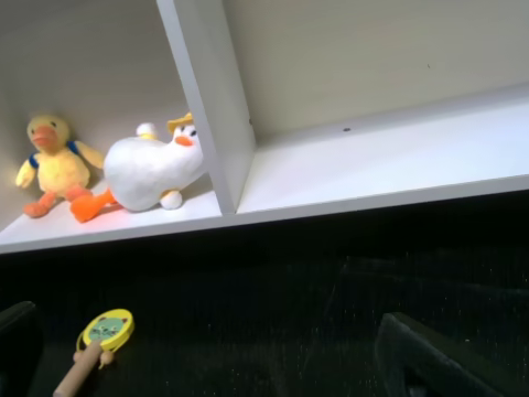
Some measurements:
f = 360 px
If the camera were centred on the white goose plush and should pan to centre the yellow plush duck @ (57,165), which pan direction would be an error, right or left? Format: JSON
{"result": "right"}
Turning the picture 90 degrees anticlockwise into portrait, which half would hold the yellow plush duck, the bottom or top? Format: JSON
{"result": "bottom"}
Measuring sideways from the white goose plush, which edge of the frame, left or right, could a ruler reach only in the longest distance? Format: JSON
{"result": "right"}
